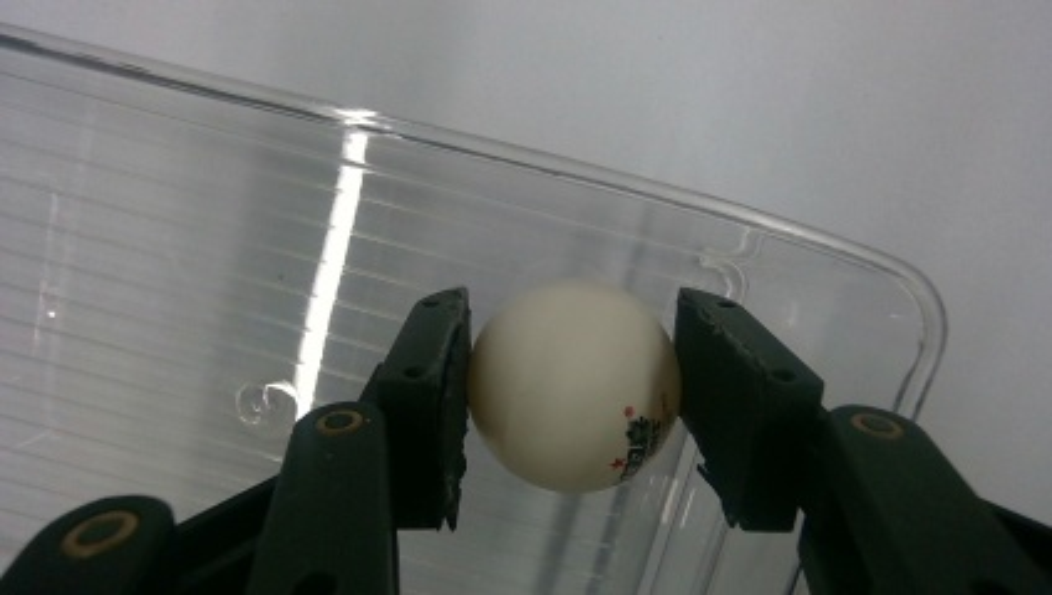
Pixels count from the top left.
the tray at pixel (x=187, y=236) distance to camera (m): 0.164
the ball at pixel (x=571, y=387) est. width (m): 0.033
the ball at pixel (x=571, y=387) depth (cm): 7.5
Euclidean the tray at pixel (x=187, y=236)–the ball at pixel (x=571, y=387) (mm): 145
